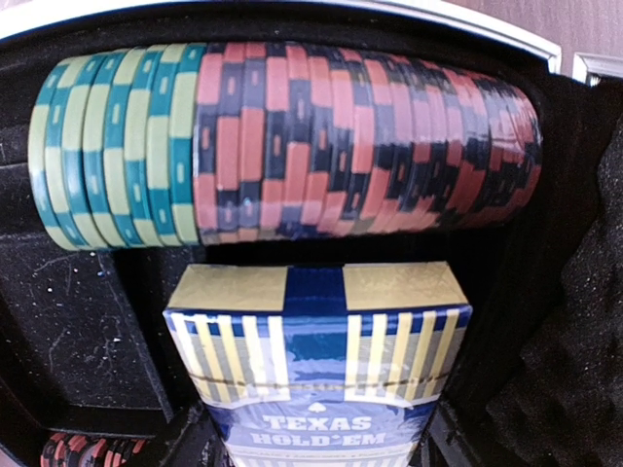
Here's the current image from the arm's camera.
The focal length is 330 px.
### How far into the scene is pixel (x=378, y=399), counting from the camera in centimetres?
Approx. 7.0 centimetres

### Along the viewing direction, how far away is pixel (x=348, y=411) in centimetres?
Approx. 7.1 centimetres

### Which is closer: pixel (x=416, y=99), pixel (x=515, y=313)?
Pixel (x=416, y=99)

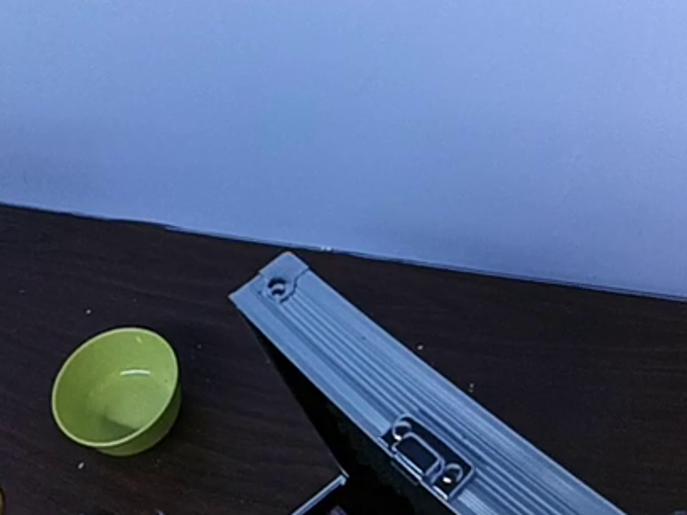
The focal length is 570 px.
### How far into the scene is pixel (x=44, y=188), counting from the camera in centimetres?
Approx. 68.8 centimetres

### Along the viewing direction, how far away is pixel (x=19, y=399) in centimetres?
Approx. 48.3 centimetres

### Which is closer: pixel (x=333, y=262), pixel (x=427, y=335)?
Pixel (x=427, y=335)

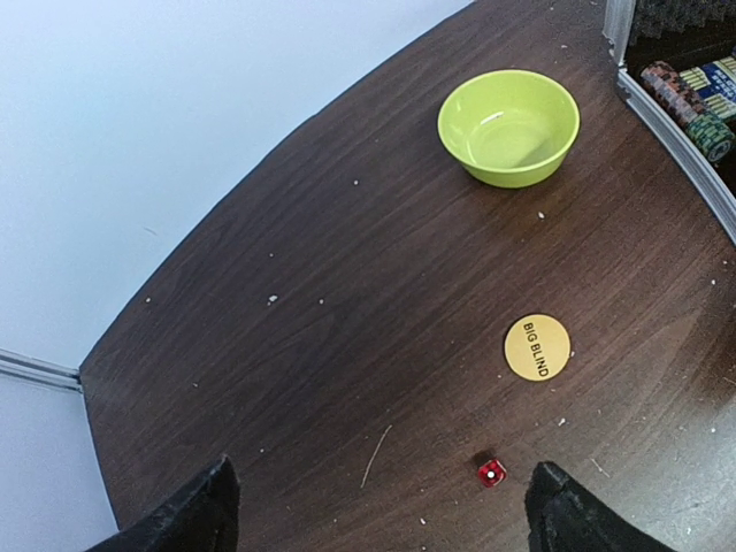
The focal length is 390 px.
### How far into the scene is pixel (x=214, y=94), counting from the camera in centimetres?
Approx. 35.9 centimetres

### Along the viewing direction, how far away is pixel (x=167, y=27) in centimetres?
Approx. 27.5 centimetres

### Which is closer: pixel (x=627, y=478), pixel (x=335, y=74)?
Pixel (x=627, y=478)

